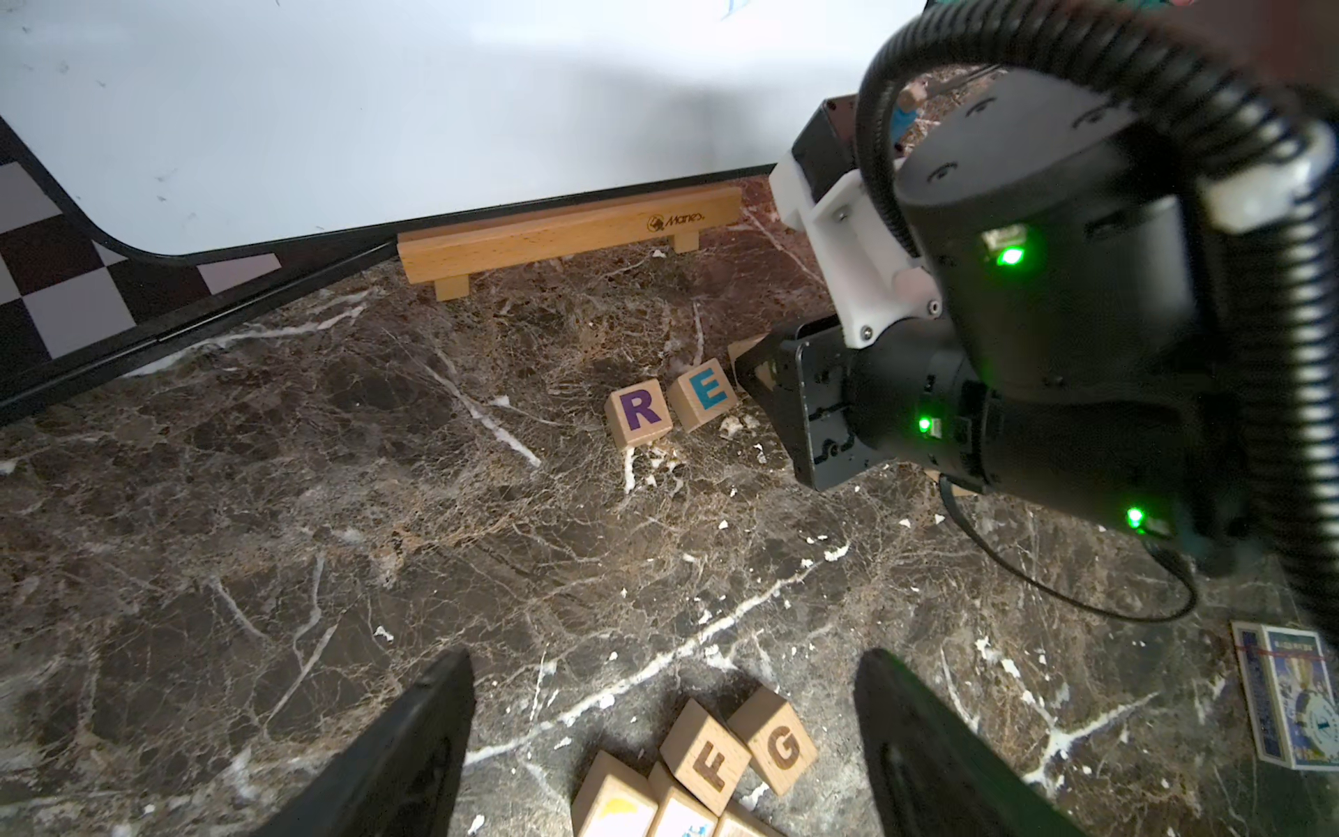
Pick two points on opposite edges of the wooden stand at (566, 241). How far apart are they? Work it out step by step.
Actual span: about 18.9 cm
Endpoints: (405, 270), (740, 211)
Apparent span = sqrt((740 - 405)^2 + (270 - 211)^2) = 340 px
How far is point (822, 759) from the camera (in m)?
0.272
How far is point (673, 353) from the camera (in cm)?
31.1
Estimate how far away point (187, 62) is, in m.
0.167
